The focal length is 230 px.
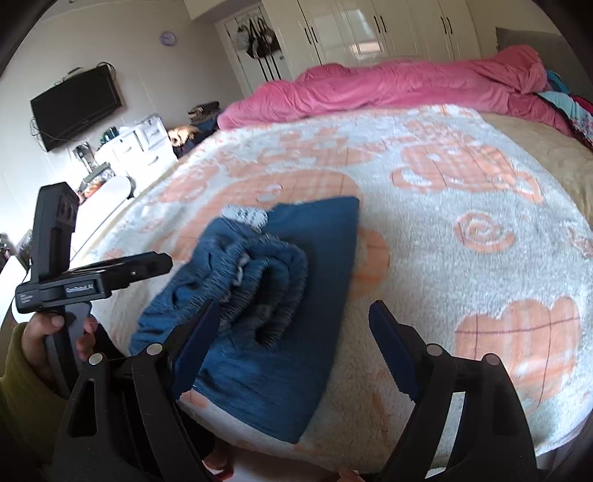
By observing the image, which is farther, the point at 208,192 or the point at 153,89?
the point at 153,89

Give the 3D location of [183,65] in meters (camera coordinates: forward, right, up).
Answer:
(1.758, -1.273, 2.045)

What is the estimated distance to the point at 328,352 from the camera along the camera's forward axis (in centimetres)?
14.5

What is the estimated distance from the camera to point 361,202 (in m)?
0.273

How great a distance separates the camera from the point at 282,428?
0.374 ft

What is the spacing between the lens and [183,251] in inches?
12.07

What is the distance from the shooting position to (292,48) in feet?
6.238

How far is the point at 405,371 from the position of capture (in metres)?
0.066

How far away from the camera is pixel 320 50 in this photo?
1.864 metres

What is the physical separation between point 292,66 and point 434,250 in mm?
2827

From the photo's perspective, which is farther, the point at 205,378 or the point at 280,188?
the point at 280,188

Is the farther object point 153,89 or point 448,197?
point 153,89

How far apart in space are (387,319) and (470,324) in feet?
0.306

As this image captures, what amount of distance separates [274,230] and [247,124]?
0.827 metres

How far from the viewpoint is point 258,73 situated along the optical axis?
8.739ft

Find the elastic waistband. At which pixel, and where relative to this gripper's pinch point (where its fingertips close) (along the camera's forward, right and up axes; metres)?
(266, 292), offset (0.042, -0.023, -0.001)

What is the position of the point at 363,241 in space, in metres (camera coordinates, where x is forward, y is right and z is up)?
(0.222, 0.068, 0.003)

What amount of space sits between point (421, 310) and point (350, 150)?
13.41 inches
